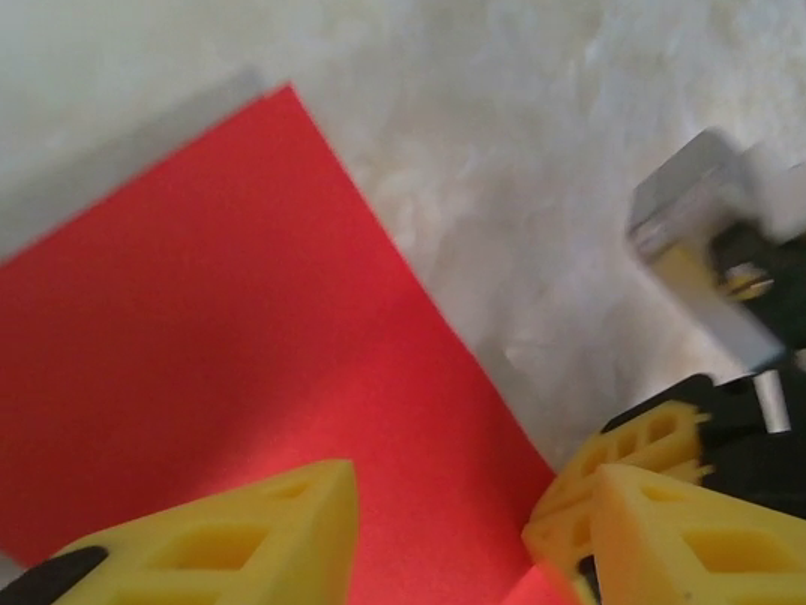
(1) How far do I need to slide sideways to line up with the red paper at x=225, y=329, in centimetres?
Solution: 5.4 cm left
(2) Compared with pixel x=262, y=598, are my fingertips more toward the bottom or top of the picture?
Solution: top
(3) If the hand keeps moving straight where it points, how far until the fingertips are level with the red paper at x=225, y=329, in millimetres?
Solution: approximately 39 mm
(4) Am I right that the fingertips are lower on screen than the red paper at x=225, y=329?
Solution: yes
